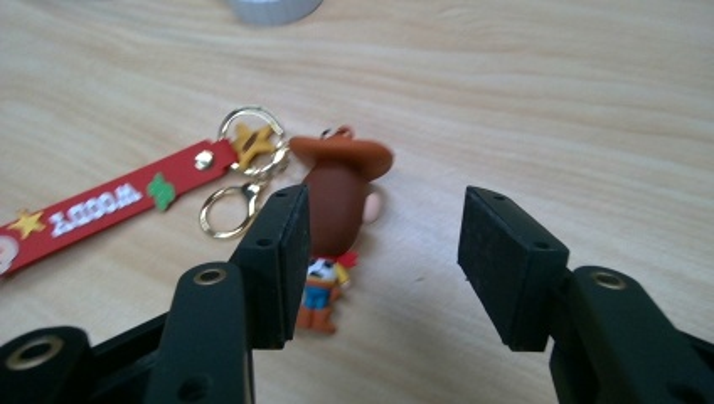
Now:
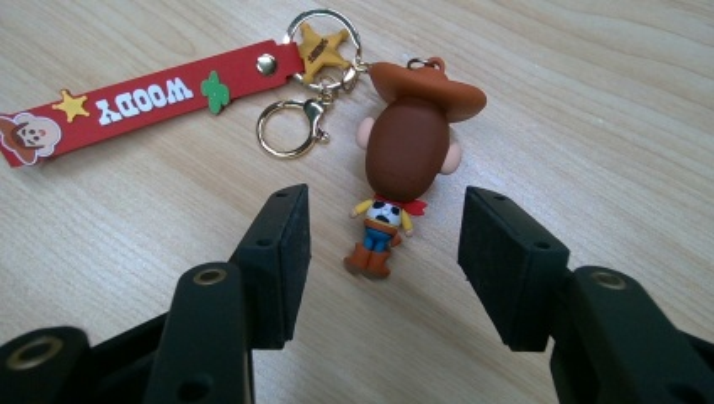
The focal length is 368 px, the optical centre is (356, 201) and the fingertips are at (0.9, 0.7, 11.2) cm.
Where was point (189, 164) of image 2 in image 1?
[140, 259]
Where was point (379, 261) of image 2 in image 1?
[323, 318]
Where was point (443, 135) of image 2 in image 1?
[362, 189]
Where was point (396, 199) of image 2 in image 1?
[329, 253]
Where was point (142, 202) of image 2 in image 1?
[94, 303]
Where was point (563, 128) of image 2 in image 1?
[480, 167]
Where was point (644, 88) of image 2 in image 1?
[544, 121]
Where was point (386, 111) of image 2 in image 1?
[308, 177]
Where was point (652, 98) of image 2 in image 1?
[554, 128]
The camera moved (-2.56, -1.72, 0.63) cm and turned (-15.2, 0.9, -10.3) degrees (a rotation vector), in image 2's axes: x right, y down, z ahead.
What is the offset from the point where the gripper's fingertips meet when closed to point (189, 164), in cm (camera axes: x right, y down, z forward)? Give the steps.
Match in image 1: (140, 259)
Lens distortion: small
Without the rotation = (140, 259) rotated by (15.2, -0.9, 10.3) degrees = (132, 120)
Parallax in x = 132 − 189 = -57 px
Pixels from centre = 132 − 356 = -224 px
Depth = (focal length × move right − pixels from centre × move ahead) ÷ parallax = (368 × (-2.56) − (-224) × 0.63) ÷ (-57) = (-942.08 − (-141.12)) ÷ (-57) = -800.96 ÷ (-57) = 14.1 cm
Right of the camera = (x − centre x) × depth ÷ focal length = (189 − 356) × 14.1 ÷ 368 = -6.4 cm
Down from the camera = (y − centre y) × depth ÷ focal length = (164 − 201) × 14.1 ÷ 368 = -1.4 cm
Offset = (right, down, depth) − fingertips = (-6.4, -1.4, 14.1) − (0.9, 0.7, 11.2) = (-7.3, -2.1, 2.9) cm
Between the fingers? no
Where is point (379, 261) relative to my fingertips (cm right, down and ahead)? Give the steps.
Match in image 1: (323, 318)
Lens distortion: small
Without the rotation = (323, 318) rotated by (15.2, -0.9, 10.3) degrees = (308, 209)
Parallax in x = 308 − 379 = -71 px
Pixels from centre = 308 − 356 = -48 px
Depth = (focal length × move right − pixels from centre × move ahead) ÷ parallax = (368 × (-2.56) − (-48) × 0.63) ÷ (-71) = (-942.08 − (-30.24)) ÷ (-71) = -911.84 ÷ (-71) = 12.8 cm
Right of the camera = (x − centre x) × depth ÷ focal length = (379 − 356) × 12.8 ÷ 368 = 0.8 cm
Down from the camera = (y − centre y) × depth ÷ focal length = (261 − 201) × 12.8 ÷ 368 = 2.1 cm
Offset = (right, down, depth) − fingertips = (0.8, 2.1, 12.8) − (0.9, 0.7, 11.2) = (-0.1, 1.4, 1.6) cm
Between the fingers? no
